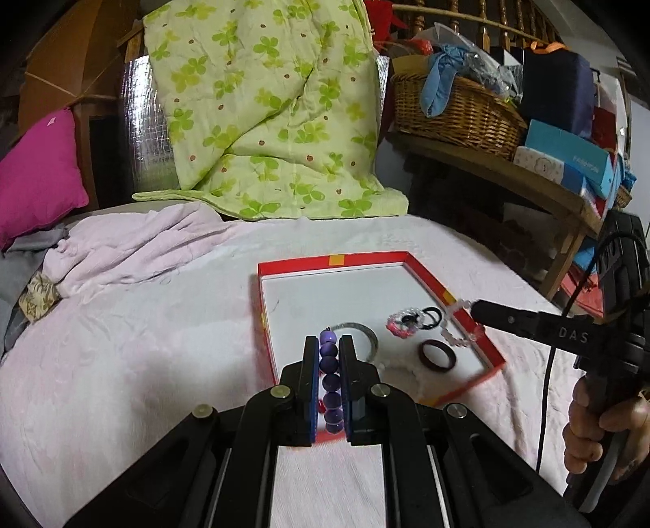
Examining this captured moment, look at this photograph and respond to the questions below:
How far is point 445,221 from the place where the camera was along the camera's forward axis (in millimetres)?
1034

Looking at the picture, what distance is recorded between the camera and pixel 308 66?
62.8cm

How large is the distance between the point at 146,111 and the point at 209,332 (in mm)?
881

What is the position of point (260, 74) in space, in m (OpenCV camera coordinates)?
(-0.205, -0.651, 0.574)

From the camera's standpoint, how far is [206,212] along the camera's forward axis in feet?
1.712

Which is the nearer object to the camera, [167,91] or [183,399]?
[183,399]

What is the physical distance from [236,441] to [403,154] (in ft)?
3.816

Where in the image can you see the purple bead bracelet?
(330, 378)

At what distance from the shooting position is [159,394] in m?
0.205

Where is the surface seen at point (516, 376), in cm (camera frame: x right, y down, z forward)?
(26.6, 13.6, 25.1)

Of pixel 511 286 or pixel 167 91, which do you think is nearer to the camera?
pixel 511 286

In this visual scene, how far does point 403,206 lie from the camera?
2.340ft

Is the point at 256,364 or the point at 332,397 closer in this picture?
the point at 332,397

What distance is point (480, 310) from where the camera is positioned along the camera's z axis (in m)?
0.174

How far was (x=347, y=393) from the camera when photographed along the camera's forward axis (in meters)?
0.079

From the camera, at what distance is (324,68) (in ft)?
2.098

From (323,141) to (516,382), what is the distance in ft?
2.752

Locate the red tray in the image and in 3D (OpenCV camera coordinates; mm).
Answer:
(430, 284), at (174, 10, 384)

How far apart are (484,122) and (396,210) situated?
407 mm
